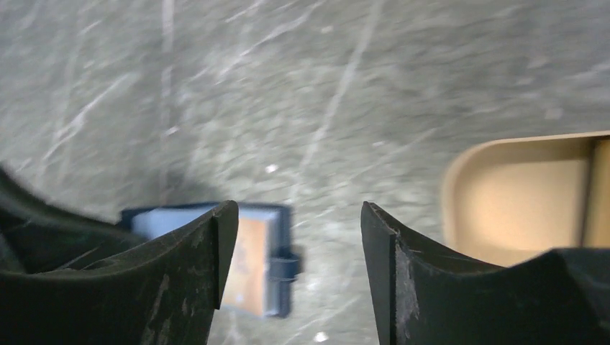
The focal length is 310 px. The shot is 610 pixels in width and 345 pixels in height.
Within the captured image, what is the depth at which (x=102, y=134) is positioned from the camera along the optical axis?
33.5cm

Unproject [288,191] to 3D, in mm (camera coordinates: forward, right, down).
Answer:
(284, -20, 19)

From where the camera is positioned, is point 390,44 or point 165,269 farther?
point 390,44

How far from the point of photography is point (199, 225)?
0.11 meters

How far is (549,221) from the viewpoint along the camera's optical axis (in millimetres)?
233

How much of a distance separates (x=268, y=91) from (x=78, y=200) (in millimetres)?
256

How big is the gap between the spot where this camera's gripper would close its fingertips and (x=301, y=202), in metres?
0.13

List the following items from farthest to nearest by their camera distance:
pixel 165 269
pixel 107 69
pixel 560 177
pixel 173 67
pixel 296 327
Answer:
pixel 107 69 > pixel 173 67 > pixel 296 327 > pixel 560 177 > pixel 165 269

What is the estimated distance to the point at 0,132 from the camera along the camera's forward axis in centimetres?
37.4

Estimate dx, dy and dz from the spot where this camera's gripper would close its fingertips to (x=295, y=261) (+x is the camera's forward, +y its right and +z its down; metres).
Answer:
(0.124, -0.008, 0.060)

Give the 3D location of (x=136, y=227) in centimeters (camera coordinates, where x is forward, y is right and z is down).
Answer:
(26.3, -14.8, 4.8)

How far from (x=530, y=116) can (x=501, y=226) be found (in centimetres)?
8.7

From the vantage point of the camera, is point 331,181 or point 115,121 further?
point 115,121

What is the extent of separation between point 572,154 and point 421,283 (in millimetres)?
231

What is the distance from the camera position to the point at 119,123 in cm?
32.9

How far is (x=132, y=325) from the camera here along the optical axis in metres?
0.06

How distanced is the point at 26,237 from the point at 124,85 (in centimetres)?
18.0

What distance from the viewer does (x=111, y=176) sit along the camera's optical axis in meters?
0.34

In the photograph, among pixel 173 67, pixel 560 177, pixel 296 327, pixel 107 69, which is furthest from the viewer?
pixel 107 69

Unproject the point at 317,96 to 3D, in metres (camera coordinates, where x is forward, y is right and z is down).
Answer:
(0.274, 0.006, -0.065)

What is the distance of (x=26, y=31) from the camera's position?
0.36 m

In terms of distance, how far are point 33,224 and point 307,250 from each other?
0.661ft

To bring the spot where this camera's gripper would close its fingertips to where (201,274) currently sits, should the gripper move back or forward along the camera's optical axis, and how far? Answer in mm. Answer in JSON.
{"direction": "back", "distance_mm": 47}

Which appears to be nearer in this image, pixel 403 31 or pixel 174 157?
pixel 403 31

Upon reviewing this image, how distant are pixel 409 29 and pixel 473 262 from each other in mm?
229

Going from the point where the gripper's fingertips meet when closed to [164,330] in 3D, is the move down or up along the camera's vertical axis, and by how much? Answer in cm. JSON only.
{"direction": "down", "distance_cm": 2.1}

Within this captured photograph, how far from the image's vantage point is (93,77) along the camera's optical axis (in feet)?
1.10
